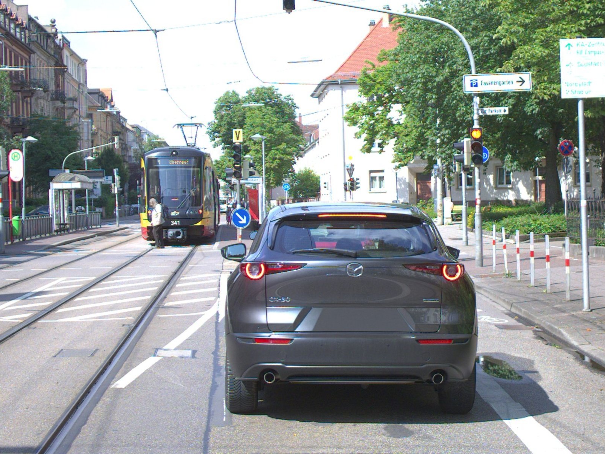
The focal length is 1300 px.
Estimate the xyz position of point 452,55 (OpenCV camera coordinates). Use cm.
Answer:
(575, -657, 4973)

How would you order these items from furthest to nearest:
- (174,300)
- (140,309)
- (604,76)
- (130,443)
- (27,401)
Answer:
(174,300), (140,309), (604,76), (27,401), (130,443)

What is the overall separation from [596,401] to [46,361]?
5.26 m

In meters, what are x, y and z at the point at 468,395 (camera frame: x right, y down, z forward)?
(1.14, 1.15, 8.90)

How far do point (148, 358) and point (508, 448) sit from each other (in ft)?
17.1

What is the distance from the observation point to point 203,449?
8091mm

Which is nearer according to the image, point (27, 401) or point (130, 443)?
point (130, 443)

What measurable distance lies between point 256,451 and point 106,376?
11.8ft

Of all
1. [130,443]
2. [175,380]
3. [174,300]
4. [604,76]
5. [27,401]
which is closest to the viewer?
[130,443]

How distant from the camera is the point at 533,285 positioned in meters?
21.7

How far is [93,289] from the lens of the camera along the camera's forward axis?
74.7 feet

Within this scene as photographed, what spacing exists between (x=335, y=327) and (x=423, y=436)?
933mm

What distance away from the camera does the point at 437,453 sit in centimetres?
806

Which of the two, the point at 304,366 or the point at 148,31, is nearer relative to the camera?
the point at 304,366

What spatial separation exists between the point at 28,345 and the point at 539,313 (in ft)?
23.0

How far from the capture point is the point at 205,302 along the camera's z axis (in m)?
19.6

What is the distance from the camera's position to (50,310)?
1861 cm

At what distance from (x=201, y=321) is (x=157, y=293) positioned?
493 centimetres

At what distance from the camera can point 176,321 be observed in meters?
16.4

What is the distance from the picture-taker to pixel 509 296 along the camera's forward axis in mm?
20257

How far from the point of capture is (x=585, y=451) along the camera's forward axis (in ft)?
26.6

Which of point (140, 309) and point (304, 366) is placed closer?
point (304, 366)

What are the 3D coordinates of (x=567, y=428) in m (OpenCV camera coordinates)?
(1.85, 1.40, 9.04)
